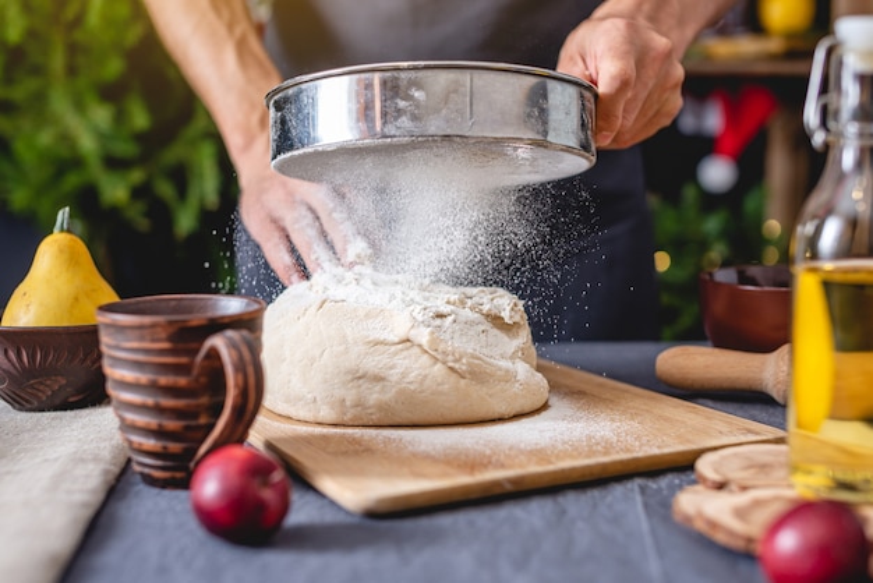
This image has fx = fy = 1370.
Estimate how far from the lens the round sieve is. Report lengths in cm. Answer: Somewhere near 79.2 cm.
How much distance separates the camera from the ball of bread dough, in cm? Answer: About 87.8 cm from the camera.
Can you tell how far the ceramic mug is from the camera, in cm? Answer: About 73.7 cm.
